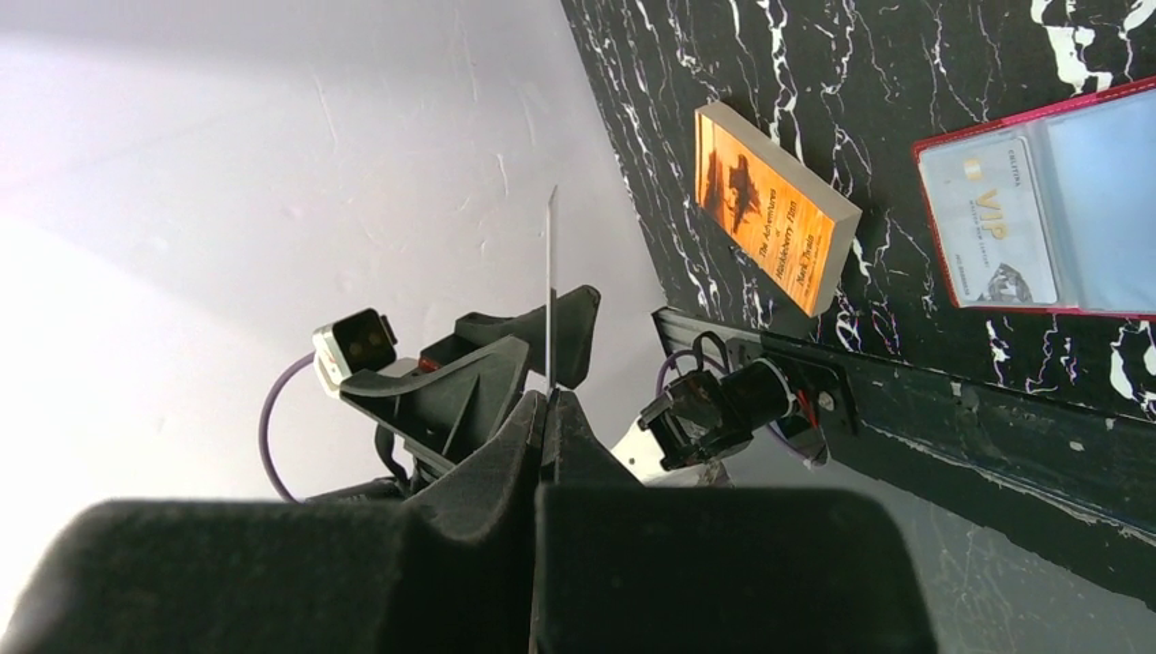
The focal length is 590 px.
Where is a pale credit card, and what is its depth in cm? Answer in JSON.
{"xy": [976, 170], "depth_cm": 30.6}
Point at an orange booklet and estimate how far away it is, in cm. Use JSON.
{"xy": [788, 218], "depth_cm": 45.6}
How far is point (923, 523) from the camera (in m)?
0.49
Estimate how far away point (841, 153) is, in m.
0.41
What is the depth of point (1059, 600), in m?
0.39
